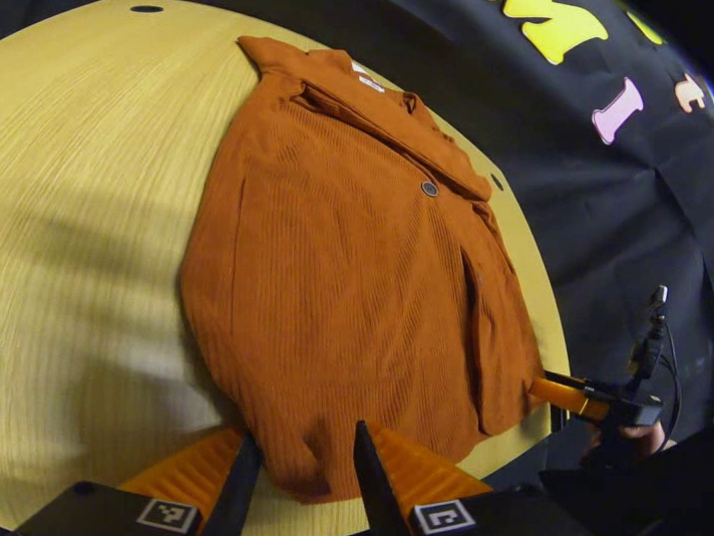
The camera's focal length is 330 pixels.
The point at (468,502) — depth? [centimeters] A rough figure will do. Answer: 6 cm.
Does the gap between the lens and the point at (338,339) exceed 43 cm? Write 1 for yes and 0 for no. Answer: 0
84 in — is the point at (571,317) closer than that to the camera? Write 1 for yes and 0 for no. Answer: 1
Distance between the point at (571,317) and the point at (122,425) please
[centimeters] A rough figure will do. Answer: 141 cm.
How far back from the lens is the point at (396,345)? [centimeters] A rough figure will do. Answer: 21 cm.
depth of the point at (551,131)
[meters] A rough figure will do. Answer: 0.67 m.
